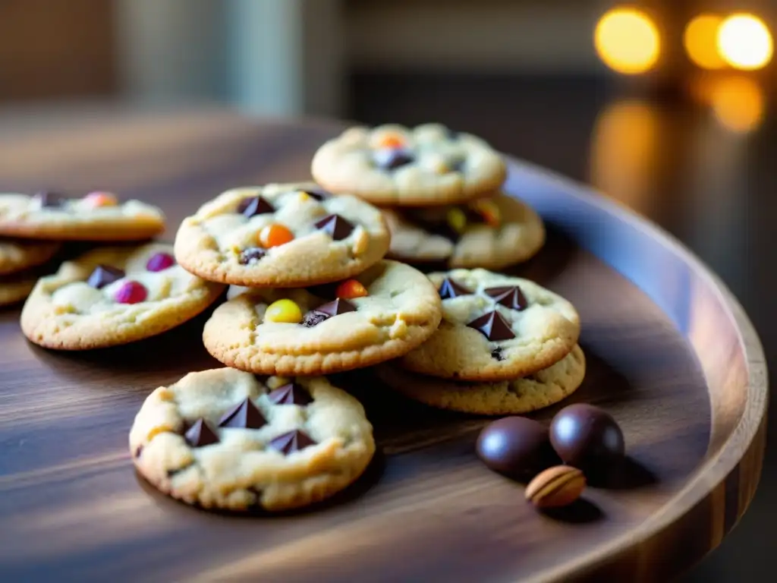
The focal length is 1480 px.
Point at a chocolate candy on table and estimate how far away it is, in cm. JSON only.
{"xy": [516, 447], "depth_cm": 41.4}
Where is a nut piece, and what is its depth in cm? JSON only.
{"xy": [555, 487], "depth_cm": 39.6}
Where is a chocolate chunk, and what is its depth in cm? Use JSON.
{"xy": [492, 326], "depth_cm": 46.1}
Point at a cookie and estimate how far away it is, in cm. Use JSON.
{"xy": [251, 441], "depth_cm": 40.9}
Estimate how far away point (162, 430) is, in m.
0.41
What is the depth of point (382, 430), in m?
0.44
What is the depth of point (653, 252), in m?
0.55
